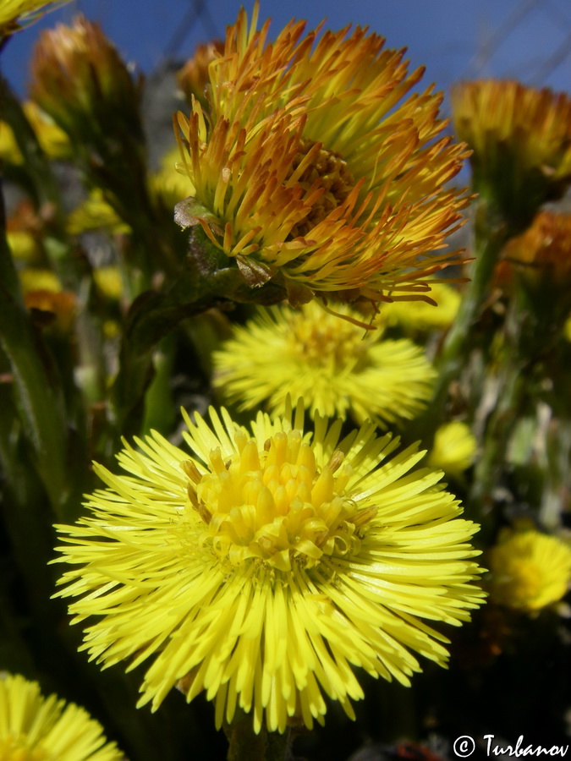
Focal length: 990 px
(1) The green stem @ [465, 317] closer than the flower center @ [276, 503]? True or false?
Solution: false
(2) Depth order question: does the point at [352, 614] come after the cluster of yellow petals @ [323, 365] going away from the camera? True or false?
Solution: false
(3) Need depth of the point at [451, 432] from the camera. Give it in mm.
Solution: 117 mm
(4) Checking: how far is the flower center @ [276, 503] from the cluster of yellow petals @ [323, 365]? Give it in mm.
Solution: 35 mm
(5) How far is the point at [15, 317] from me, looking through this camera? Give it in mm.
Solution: 83 mm
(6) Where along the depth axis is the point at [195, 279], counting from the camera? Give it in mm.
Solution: 77 mm
